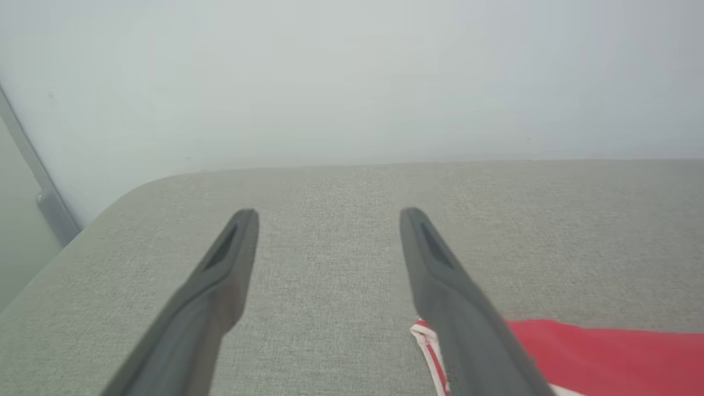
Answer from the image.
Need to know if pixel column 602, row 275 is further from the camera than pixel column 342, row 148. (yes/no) no
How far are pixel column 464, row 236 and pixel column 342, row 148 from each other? ~38.2 cm
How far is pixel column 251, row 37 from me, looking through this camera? ~57.6 cm
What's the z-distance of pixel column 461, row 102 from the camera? ~62.1 cm
